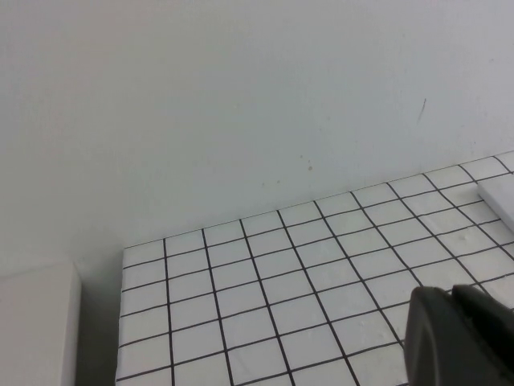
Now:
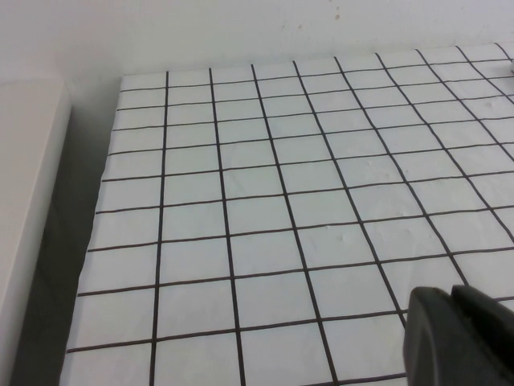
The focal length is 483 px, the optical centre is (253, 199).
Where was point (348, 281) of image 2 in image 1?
out of view
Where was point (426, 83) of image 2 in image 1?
[401, 219]
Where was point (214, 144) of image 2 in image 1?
[216, 317]
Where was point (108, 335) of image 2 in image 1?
out of view
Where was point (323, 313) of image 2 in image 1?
out of view
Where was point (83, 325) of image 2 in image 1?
out of view
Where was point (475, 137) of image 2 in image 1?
[455, 276]
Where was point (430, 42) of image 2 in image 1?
[399, 174]
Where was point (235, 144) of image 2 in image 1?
[235, 314]
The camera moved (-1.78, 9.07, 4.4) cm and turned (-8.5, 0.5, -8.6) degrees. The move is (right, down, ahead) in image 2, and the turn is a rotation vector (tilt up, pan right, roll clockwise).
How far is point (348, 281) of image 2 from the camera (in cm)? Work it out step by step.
In image 1: out of view, so can't triangulate
Depth ~ 32.9 cm
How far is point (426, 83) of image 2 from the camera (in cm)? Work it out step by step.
In image 1: (401, 219)
Lens distortion: small
Without the rotation = (401, 219) rotated by (8.5, -0.5, 8.6) degrees = (397, 169)
Shift in y = 169 - 83 = 86 px
Pixels from centre = 169 - 199 = -30 px
Depth = (focal length * move down - pixels from centre * move ahead) / shift = (483 * 9.07 - (-30) * 4.4) / 86 = (4380.81 - (-132)) / 86 = 4512.81 / 86 = 52.5 cm
